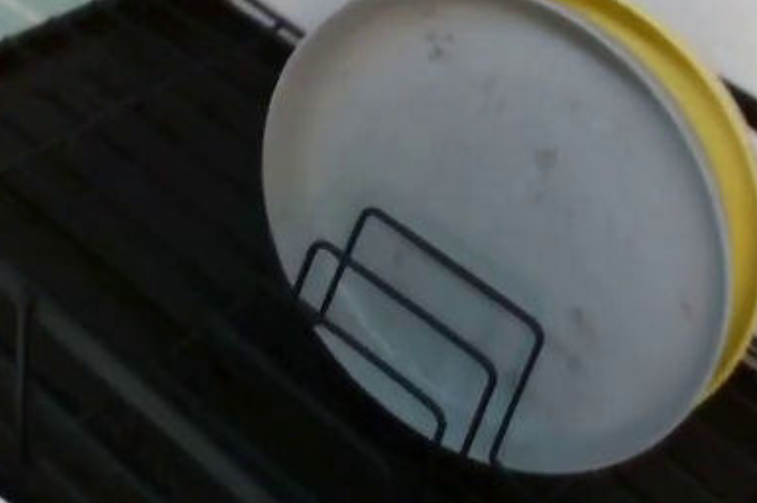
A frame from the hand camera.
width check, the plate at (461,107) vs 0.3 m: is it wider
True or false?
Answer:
false
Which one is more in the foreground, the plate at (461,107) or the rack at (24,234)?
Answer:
The plate sits closer.
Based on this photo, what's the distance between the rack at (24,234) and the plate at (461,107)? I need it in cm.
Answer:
My estimate is 20 cm.
